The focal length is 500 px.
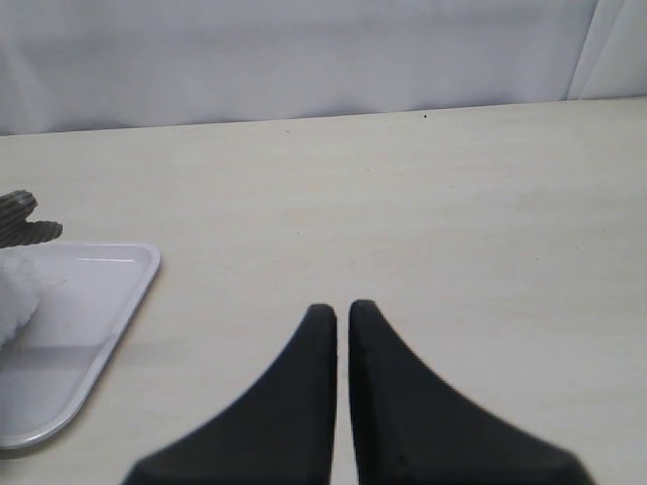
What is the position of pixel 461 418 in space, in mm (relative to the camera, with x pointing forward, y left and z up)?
(66, -18, -26)

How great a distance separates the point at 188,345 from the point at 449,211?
27.5 cm

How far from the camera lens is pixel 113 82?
0.673 metres

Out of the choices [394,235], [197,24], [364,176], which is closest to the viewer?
[394,235]

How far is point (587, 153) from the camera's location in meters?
0.577

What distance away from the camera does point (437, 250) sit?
0.442 m

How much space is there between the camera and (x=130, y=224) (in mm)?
498

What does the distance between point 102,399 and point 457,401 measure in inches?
12.56

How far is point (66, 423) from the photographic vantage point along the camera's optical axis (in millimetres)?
314

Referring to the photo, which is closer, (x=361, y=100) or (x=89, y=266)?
(x=89, y=266)

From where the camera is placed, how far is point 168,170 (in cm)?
59.2

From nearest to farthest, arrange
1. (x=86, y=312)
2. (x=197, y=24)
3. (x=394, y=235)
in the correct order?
(x=86, y=312) → (x=394, y=235) → (x=197, y=24)

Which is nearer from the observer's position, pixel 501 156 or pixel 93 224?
pixel 93 224

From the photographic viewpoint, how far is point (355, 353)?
9.8 centimetres

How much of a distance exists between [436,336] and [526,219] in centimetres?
18.0

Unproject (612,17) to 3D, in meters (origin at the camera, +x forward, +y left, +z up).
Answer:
(0.640, -0.369, 0.261)

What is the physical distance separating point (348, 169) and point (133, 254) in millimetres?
250

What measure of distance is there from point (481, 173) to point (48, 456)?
464 mm

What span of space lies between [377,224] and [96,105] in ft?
1.486

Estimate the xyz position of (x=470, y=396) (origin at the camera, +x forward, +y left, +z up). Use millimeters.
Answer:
(320, -94, -111)

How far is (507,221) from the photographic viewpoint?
0.473 meters

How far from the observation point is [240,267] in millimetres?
435
